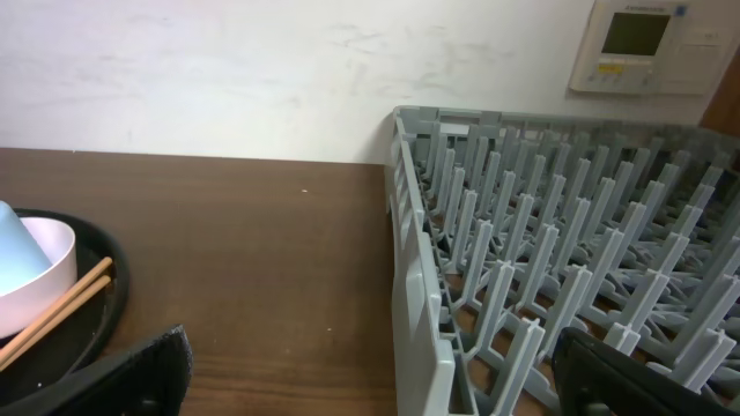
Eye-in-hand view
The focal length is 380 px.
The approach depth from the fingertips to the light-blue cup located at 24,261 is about 17.4 centimeters.
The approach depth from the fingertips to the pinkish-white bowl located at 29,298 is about 15.0 centimeters.
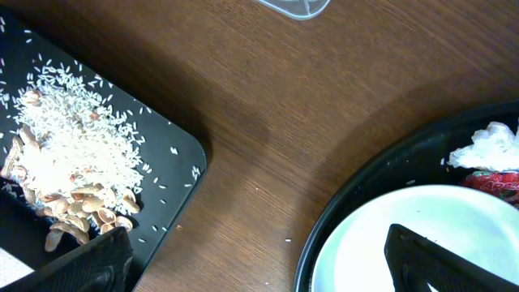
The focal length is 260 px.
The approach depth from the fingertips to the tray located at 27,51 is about 18.7 centimeters.
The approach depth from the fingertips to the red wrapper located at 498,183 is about 9.7 centimeters.
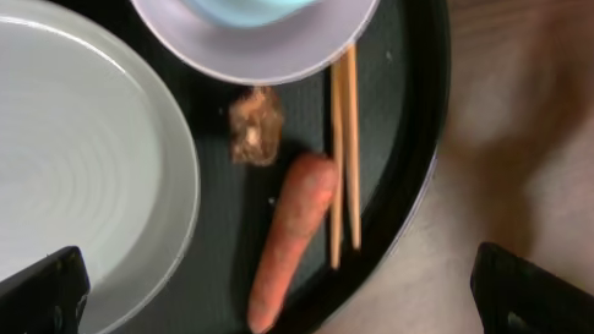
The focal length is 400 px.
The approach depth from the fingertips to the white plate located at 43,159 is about 10.3 centimeters.
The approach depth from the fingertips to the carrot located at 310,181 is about 11.7 centimeters.
